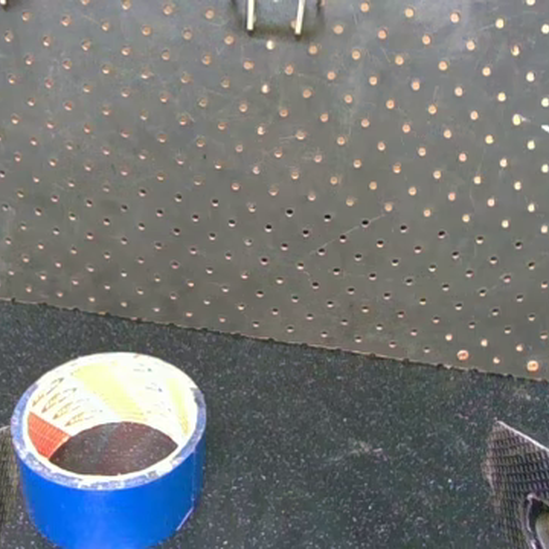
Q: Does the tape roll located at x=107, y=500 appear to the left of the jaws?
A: yes
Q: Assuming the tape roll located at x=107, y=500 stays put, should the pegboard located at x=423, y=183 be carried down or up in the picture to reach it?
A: down
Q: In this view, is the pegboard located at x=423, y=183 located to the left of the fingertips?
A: no
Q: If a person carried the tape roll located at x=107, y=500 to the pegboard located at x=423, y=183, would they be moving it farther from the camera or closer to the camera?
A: farther
